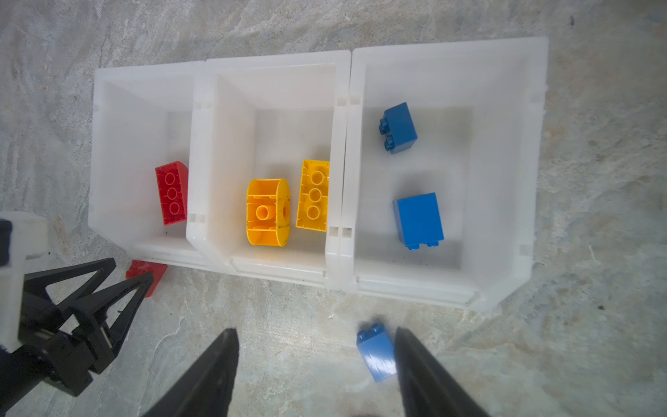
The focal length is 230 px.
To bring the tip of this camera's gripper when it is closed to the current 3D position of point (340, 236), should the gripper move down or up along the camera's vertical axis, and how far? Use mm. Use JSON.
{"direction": "up", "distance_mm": 32}

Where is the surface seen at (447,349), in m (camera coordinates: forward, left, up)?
(0.227, -0.127, -0.128)

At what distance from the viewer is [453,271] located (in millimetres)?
218

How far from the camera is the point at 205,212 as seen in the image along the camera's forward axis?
7.62 inches

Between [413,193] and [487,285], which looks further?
[413,193]

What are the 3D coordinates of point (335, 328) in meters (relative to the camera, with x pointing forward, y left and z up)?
(0.251, -0.019, -0.121)

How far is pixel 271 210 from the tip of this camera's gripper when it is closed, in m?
0.143

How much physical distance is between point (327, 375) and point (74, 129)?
1.501 feet

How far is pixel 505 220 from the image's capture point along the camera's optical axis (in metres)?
0.159

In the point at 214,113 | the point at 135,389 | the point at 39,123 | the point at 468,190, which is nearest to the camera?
the point at 214,113

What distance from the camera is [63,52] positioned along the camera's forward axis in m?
0.337

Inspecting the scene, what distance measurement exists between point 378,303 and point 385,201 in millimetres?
99

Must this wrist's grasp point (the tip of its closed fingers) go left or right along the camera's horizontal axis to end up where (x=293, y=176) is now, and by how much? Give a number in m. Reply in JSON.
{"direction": "left", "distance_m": 0.025}

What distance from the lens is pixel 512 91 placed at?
0.158 meters

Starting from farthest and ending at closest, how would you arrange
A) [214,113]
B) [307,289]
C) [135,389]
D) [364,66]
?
[135,389] > [307,289] > [214,113] > [364,66]

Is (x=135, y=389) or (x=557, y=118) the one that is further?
(x=135, y=389)

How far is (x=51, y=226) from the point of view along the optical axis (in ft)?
1.131

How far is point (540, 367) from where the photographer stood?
210mm

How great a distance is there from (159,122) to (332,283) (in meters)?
0.268

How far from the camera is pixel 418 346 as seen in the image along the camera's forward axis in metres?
0.078

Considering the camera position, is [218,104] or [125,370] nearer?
[218,104]

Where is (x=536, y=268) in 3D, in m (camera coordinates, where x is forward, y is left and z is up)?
(0.210, -0.198, -0.050)

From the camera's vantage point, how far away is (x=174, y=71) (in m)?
0.201

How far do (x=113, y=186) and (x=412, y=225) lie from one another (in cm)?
28.9

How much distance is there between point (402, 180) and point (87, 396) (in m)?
0.502

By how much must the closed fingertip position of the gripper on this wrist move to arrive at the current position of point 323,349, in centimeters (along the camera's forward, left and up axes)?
(16.0, -0.8, -9.2)

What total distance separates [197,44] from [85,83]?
0.607 feet
